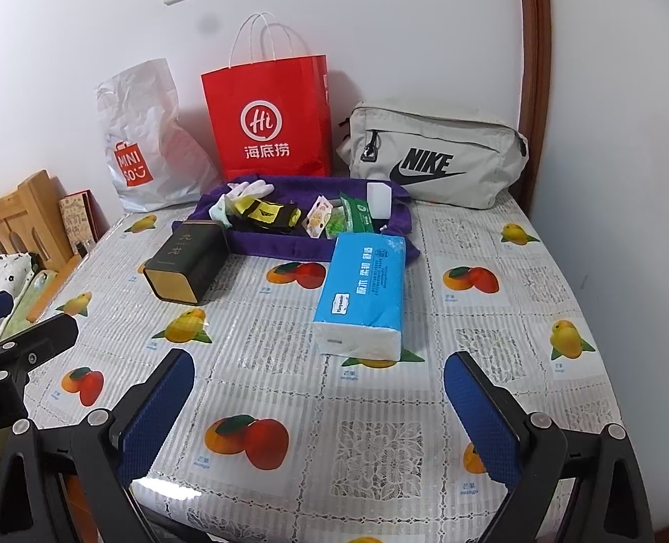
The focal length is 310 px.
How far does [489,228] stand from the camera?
0.509 metres

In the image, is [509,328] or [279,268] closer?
[509,328]

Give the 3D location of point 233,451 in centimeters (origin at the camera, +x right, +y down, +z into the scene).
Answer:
(-9.4, 17.2, 25.1)

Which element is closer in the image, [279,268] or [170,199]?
[279,268]

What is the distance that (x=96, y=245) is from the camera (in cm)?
54.2

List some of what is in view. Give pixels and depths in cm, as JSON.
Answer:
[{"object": "blue-wrapped soft tissue pack", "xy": [363, 295], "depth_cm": 32.1}]

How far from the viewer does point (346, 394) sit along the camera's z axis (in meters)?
0.297

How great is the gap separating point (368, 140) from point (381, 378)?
0.452 meters

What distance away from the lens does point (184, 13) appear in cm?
47.5

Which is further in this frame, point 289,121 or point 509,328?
point 289,121

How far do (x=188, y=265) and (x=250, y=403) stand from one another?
19.6cm

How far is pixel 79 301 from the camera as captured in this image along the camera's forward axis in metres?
0.408

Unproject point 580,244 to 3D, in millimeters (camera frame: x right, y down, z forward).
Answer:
(518, -53, 503)

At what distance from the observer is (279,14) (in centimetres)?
49.8

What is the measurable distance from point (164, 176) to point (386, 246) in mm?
472

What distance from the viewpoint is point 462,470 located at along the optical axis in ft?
0.729

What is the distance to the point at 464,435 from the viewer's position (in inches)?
9.81

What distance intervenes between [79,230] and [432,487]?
1155 millimetres
